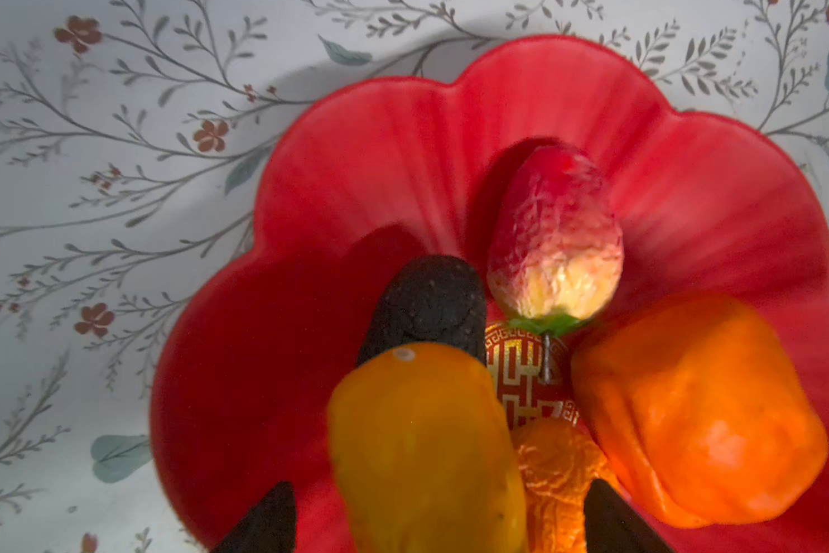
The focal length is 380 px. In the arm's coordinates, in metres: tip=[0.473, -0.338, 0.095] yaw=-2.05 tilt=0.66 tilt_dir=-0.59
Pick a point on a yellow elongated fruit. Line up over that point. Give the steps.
Yellow elongated fruit: at (424, 474)
Spot straight below the gripper: (435, 503)
Gap right in the picture ≈ -0.004 m
Gap up in the picture ≈ 0.012 m
Picture right, in the arm's axes = (cos(yaw), sin(yaw)) = (cos(-2.05), sin(-2.05)) = (-0.461, -0.887)
Picture up, in the arm's axes = (-sin(yaw), cos(yaw)) = (0.887, -0.461)
Move = gap right × picture right + gap up × picture up = -0.004 × (-0.461, -0.887) + 0.012 × (0.887, -0.461) = (0.012, -0.002) m
New position = tip + move = (0.473, -0.338) + (0.012, -0.002) = (0.485, -0.340) m
Length of the move = √(0.012² + (-0.002)²) = 0.012 m
Lined up already (within 0.02 m)? 0.012 < 0.02, so yes
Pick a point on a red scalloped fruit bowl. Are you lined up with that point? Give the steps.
Red scalloped fruit bowl: at (395, 143)
Spot straight below the gripper: (435, 503)
Gap right in the picture ≈ -0.012 m
Gap up in the picture ≈ 0.108 m
Picture right, in the arm's axes = (cos(yaw), sin(yaw)) = (cos(-2.05), sin(-2.05)) = (-0.461, -0.887)
Picture up, in the arm's axes = (-sin(yaw), cos(yaw)) = (0.887, -0.461)
Move = gap right × picture right + gap up × picture up = -0.012 × (-0.461, -0.887) + 0.108 × (0.887, -0.461) = (0.101, -0.039) m
New position = tip + move = (0.473, -0.338) + (0.101, -0.039) = (0.574, -0.377) m
Length of the move = √(0.101² + (-0.039)²) = 0.108 m
Lined up (within 0.02 m)? 0.108 ≥ 0.02, so no
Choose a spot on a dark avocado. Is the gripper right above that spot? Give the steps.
Dark avocado: at (427, 305)
Spot straight below the gripper: (435, 503)
Gap right in the picture ≈ 0.000 m
Gap up in the picture ≈ 0.051 m
Picture right, in the arm's axes = (cos(yaw), sin(yaw)) = (cos(-2.05), sin(-2.05)) = (-0.461, -0.887)
Picture up, in the arm's axes = (-sin(yaw), cos(yaw)) = (0.887, -0.461)
Move = gap right × picture right + gap up × picture up = 0.000 × (-0.461, -0.887) + 0.051 × (0.887, -0.461) = (0.045, -0.024) m
New position = tip + move = (0.473, -0.338) + (0.045, -0.024) = (0.518, -0.362) m
Length of the move = √(0.045² + (-0.024)²) = 0.051 m
Lined up (within 0.02 m)? 0.051 ≥ 0.02, so no
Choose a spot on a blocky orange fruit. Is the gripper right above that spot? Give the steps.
Blocky orange fruit: at (702, 410)
Spot straight below the gripper: (435, 503)
Gap right in the picture ≈ 0.081 m
Gap up in the picture ≈ 0.018 m
Picture right, in the arm's axes = (cos(yaw), sin(yaw)) = (cos(-2.05), sin(-2.05)) = (-0.461, -0.887)
Picture up, in the arm's axes = (-sin(yaw), cos(yaw)) = (0.887, -0.461)
Move = gap right × picture right + gap up × picture up = 0.081 × (-0.461, -0.887) + 0.018 × (0.887, -0.461) = (-0.021, -0.080) m
New position = tip + move = (0.473, -0.338) + (-0.021, -0.080) = (0.452, -0.418) m
Length of the move = √((-0.021)² + (-0.080)²) = 0.083 m
Lined up (within 0.02 m)? 0.083 ≥ 0.02, so no
